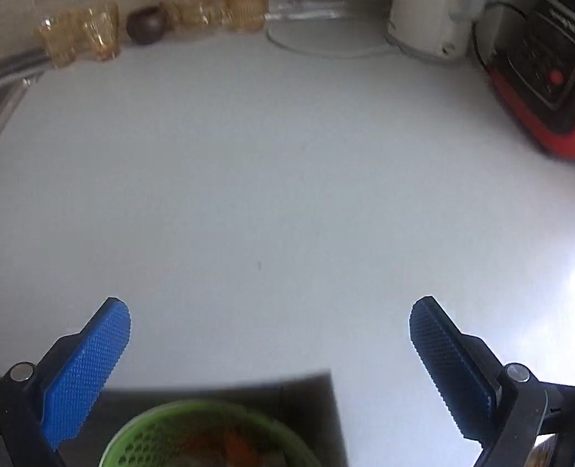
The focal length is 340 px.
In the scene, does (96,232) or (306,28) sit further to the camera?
(306,28)

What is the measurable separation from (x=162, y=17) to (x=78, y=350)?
22.38 inches

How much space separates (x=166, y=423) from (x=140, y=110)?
40.0 centimetres

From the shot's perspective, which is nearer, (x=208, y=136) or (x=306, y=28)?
(x=208, y=136)

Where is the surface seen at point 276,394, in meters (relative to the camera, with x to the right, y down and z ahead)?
(-0.007, 0.117, 0.229)

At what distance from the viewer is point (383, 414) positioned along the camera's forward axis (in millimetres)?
207

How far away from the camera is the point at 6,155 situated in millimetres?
343

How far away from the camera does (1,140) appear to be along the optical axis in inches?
14.21

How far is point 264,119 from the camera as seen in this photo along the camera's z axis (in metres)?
0.370

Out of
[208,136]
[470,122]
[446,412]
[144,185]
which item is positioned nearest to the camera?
[446,412]

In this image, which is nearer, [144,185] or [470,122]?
[144,185]

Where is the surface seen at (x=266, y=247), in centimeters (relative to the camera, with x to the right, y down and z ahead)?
(-1.7, 1.2, 28.0)

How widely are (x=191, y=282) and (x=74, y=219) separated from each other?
146 mm

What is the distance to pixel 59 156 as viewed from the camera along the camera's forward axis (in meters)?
0.339

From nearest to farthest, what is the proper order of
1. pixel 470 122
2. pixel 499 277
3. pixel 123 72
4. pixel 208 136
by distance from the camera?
pixel 499 277 < pixel 208 136 < pixel 470 122 < pixel 123 72

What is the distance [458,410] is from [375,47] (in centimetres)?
54.3

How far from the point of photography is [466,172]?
33.3cm

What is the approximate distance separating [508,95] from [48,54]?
771 mm

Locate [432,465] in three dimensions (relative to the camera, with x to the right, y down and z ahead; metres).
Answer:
(0.103, 0.165, 0.184)

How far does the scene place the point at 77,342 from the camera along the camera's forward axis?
0.079 meters

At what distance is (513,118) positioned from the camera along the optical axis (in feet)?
1.303

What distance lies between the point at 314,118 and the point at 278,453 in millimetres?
518

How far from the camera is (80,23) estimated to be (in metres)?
0.406
